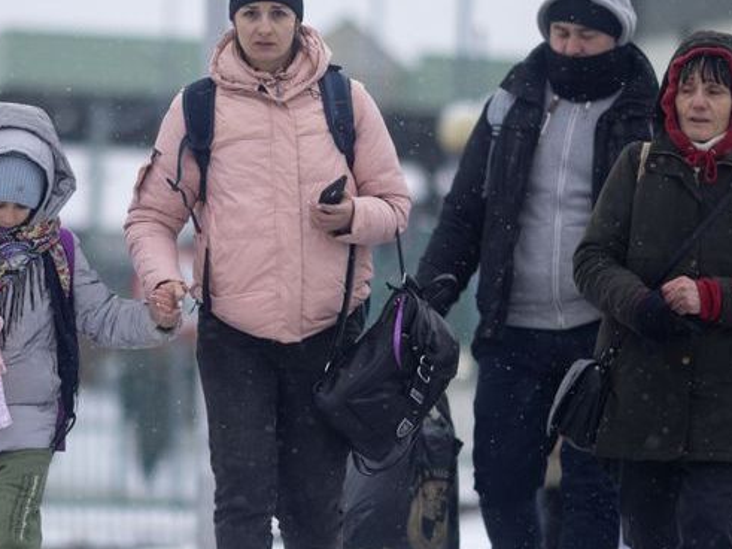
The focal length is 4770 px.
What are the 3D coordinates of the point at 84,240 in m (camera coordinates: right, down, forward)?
(-2.05, -0.24, 34.71)

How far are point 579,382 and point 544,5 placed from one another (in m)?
1.82

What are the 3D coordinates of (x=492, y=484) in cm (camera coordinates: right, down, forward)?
(39, 64, 1455)

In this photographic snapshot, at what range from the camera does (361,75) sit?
80.0 metres

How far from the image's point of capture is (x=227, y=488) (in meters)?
13.3

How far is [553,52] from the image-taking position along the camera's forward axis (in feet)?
48.0

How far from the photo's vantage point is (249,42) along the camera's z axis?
43.9 ft

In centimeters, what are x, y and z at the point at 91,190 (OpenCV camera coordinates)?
(-444, -136, 7717)

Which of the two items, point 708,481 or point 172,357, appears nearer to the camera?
point 708,481

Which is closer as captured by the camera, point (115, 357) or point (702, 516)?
point (702, 516)

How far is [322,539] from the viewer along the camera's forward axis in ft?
44.9

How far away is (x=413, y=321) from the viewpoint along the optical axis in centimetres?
1338

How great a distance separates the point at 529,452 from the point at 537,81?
1149mm

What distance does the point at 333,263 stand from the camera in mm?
13433

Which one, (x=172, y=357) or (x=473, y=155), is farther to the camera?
(x=172, y=357)

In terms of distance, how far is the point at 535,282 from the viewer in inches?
567

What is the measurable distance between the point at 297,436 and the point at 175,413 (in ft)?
63.9

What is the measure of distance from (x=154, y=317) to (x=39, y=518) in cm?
67

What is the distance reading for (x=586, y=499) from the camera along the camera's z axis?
46.7 feet

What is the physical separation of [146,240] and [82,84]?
6354 centimetres

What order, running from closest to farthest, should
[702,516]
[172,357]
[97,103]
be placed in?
[702,516], [172,357], [97,103]

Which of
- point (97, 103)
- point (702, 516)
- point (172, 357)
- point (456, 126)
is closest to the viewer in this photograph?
point (702, 516)

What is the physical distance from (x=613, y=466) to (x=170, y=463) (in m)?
19.0
